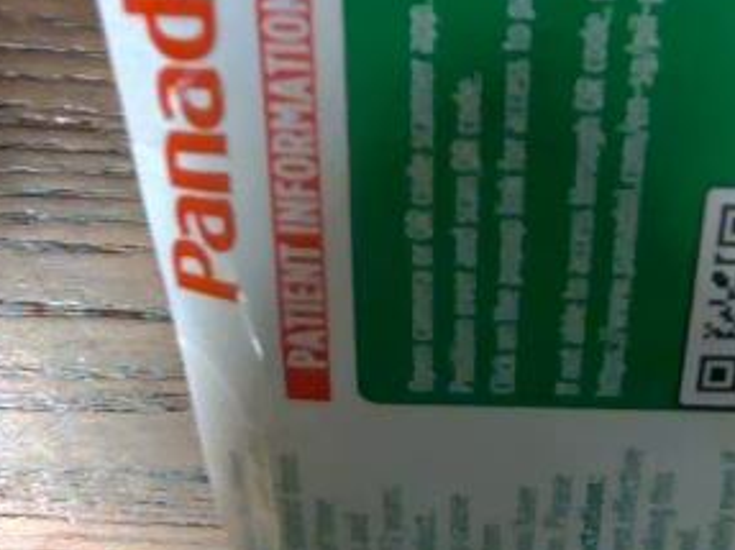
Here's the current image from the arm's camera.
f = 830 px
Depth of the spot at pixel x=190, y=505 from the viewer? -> 10.2 cm
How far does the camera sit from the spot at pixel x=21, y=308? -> 9.3 cm
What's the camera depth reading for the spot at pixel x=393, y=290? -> 5.1 cm
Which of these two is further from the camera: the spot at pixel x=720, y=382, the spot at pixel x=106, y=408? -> The spot at pixel x=106, y=408
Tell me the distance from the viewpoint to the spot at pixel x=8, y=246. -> 9.0 cm
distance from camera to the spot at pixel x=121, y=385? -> 9.5 cm
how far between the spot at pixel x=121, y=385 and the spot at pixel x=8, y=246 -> 1.8 cm
